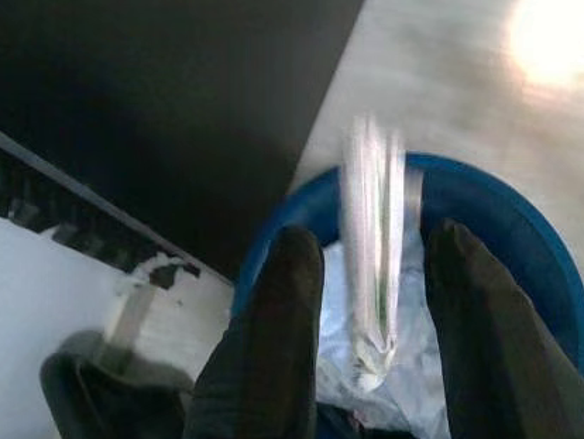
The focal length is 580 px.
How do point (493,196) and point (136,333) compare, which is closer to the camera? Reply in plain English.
Depth-wise, of point (493,196) and point (136,333), the nearer is point (493,196).
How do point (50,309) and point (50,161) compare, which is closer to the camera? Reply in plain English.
Depth-wise, of point (50,309) and point (50,161), the nearer is point (50,161).
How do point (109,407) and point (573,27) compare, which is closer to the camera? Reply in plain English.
Depth-wise, of point (109,407) and point (573,27), the nearer is point (109,407).
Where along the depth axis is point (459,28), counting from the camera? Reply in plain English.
Measured from the camera, point (459,28) is 0.827 m away.
